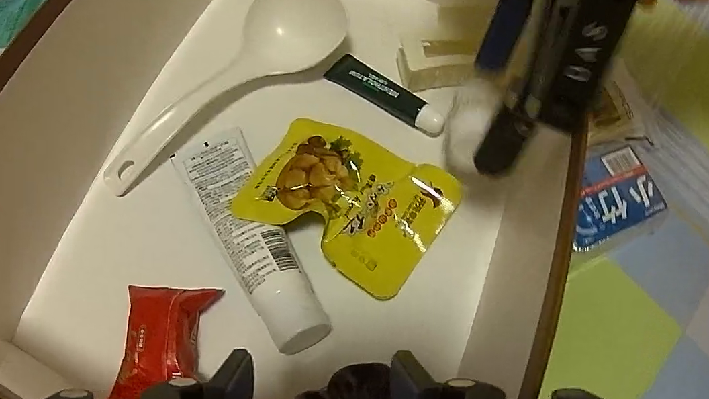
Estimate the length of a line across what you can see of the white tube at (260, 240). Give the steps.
True size ≈ 3.2 cm
Edge pixels: (227, 257), (283, 230)
Size in pixels = √((283 - 227)² + (257 - 230)²) = 62 px
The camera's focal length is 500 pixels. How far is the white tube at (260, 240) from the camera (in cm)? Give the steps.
Distance from the camera = focal length · true size / size in pixels = 500 · 3.2 / 62 = 25.8 cm
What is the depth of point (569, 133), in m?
0.164
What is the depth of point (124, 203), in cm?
28.7
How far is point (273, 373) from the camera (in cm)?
25.0
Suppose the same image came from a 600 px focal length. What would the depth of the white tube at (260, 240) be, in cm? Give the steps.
Distance from the camera = focal length · true size / size in pixels = 600 · 3.2 / 62 = 31.0 cm
